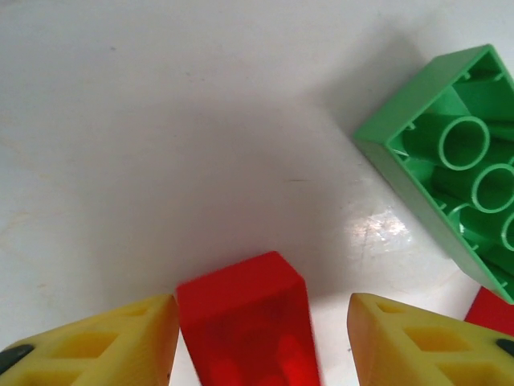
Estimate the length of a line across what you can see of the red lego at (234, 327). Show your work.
Actual size ~ 3.1 cm
Edges: (183, 335), (310, 316)
Size in pixels = sqrt((310 - 183)**2 + (335 - 316)**2) = 128 px
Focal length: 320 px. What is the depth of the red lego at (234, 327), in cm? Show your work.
Distance from the camera = focal length * actual size / size in pixels = 320 * 3.1 / 128 = 7.8 cm
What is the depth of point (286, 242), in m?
0.101
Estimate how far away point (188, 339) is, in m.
0.073
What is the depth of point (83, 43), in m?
0.080
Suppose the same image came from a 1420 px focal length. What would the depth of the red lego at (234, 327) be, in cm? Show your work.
Distance from the camera = focal length * actual size / size in pixels = 1420 * 3.1 / 128 = 34.4 cm
